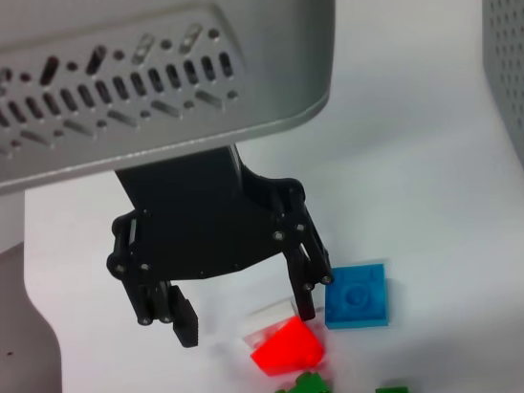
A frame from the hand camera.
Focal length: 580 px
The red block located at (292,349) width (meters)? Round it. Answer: 0.03 meters
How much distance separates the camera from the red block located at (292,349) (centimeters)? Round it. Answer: 29 centimeters
